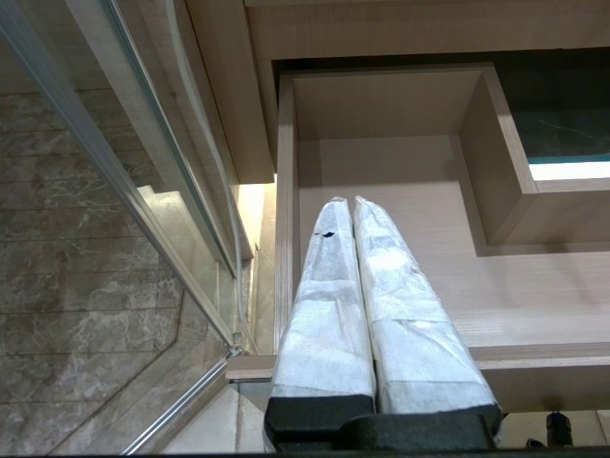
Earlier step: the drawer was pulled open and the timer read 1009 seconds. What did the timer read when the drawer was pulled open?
The timer read 1009 seconds.
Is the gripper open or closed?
The gripper is closed, or very nearly so, with its two fingers side by side.
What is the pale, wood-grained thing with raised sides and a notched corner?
It looks like an open wooden drawer with a cut-out at one corner.
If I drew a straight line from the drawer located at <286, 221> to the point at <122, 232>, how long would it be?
About 55.9 centimetres
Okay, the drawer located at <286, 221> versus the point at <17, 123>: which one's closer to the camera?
The drawer located at <286, 221>
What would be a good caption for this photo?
A gripper with white-wrapped fingers reaches over an empty wooden drawer beside a glass panel.
